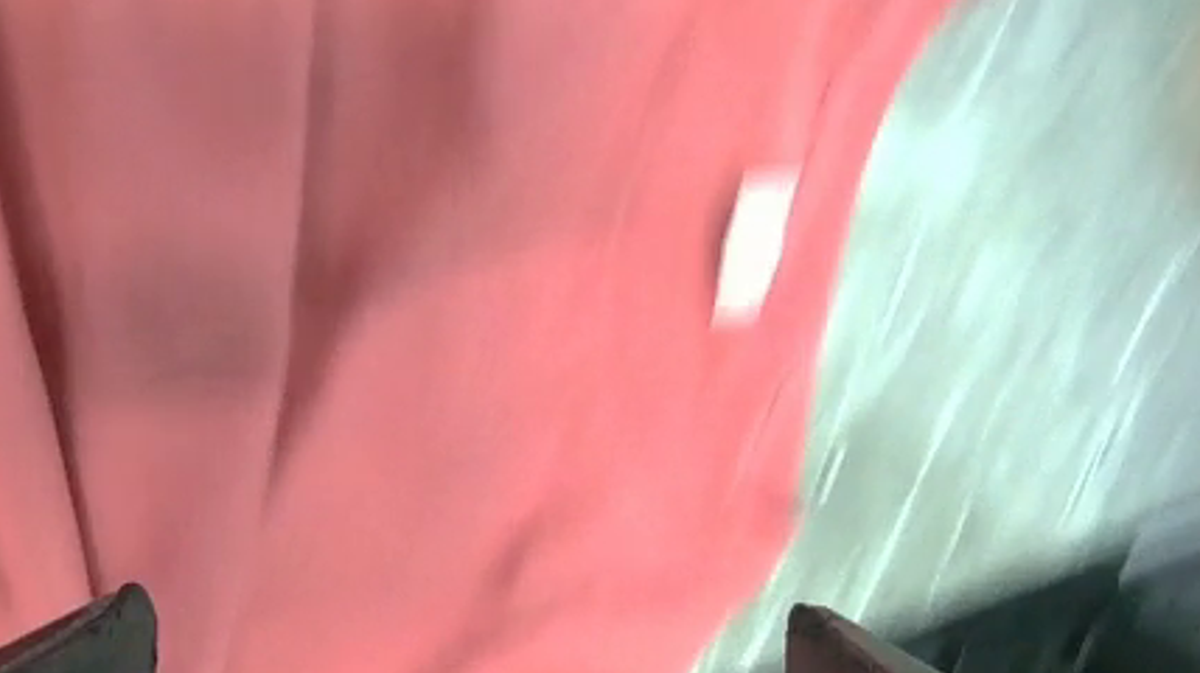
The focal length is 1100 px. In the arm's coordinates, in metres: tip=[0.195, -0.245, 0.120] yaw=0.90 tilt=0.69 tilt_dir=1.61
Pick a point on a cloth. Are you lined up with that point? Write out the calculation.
Cloth: pixel (206, 206)
Spot straight below the gripper: (206, 376)
Offset right in the picture ≈ 0.004 m
Offset up in the picture ≈ 0.037 m
Picture right, in the arm's axes = (cos(yaw), sin(yaw)) = (cos(0.90), sin(0.90)) = (0.622, 0.783)
Picture up, in the arm's axes = (-sin(yaw), cos(yaw)) = (-0.783, 0.622)
Move = offset right × picture right + offset up × picture up = 0.004 × (0.622, 0.783) + 0.037 × (-0.783, 0.622) = (-0.026, 0.026) m
Target = tip + move = (0.195, -0.245) + (-0.026, 0.026) = (0.169, -0.219) m
Length of the move = √((-0.026)² + 0.026²) = 0.037 m
Lined up (within 0.02 m)? 0.037 ≥ 0.02, so no
